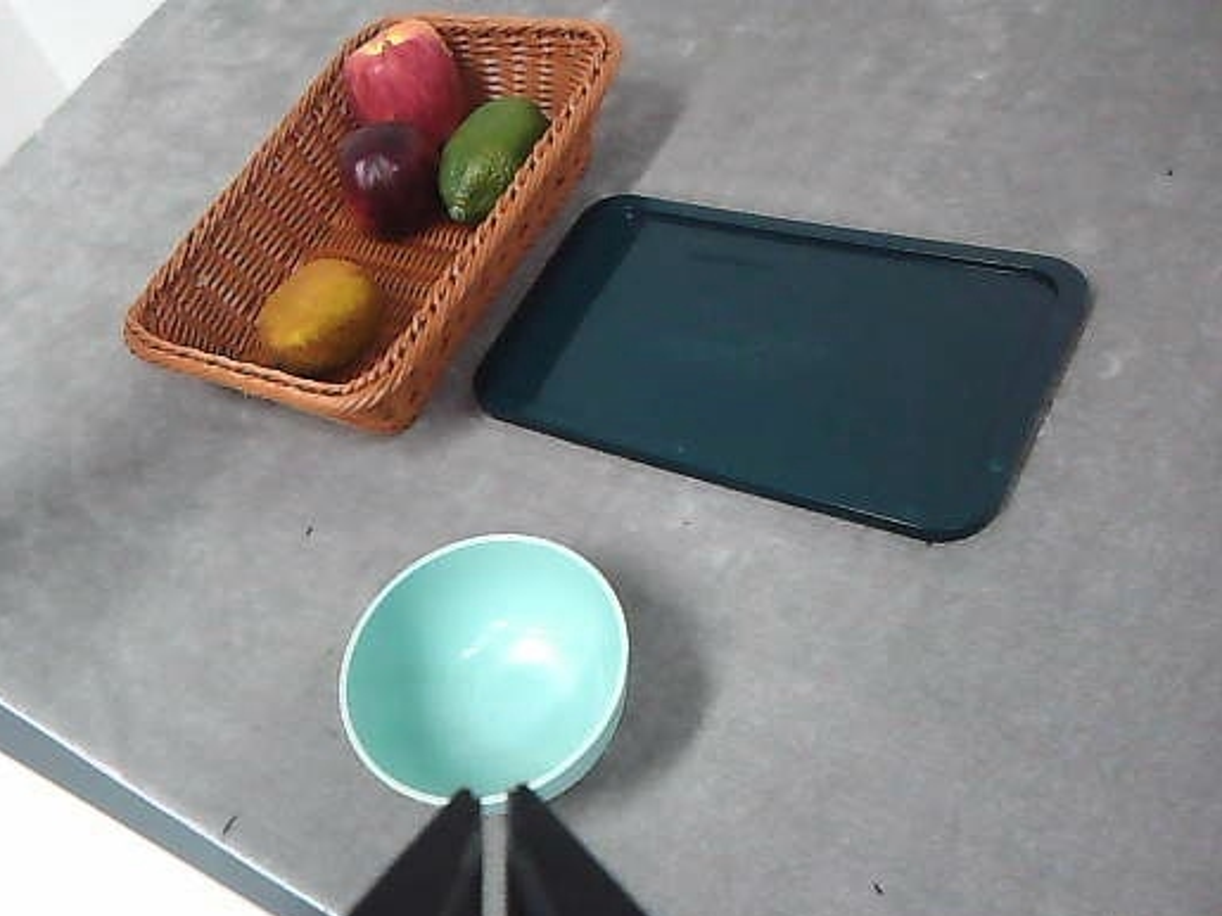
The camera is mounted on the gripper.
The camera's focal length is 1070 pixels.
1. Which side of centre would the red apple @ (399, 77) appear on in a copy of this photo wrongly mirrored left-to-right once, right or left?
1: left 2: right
2
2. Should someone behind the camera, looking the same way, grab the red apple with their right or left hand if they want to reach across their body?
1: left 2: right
2
